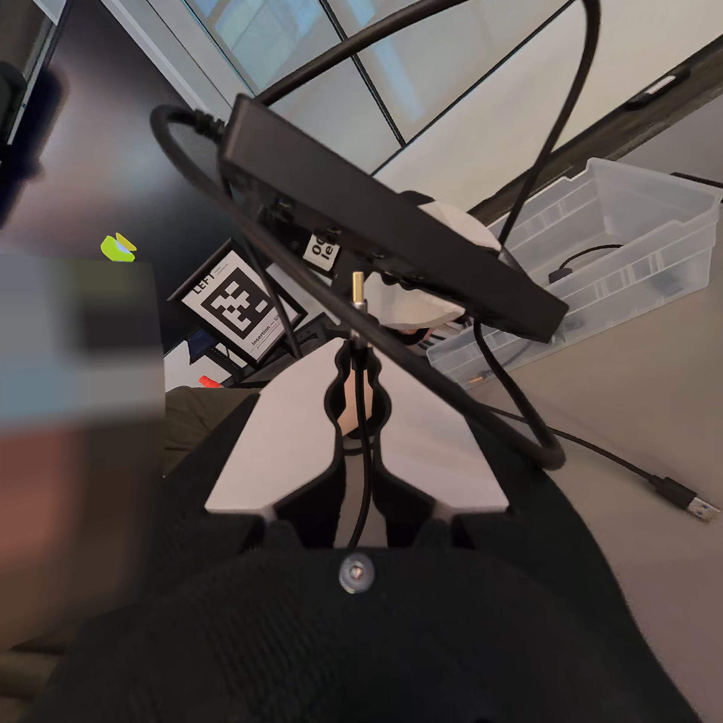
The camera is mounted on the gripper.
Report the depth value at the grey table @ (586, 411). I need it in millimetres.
304 millimetres

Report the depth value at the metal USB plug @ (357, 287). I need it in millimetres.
134 millimetres

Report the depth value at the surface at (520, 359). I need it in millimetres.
380 millimetres

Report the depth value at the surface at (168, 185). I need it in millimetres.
1267 millimetres

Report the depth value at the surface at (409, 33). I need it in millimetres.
2017 millimetres

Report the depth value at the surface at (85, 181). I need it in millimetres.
1278 millimetres

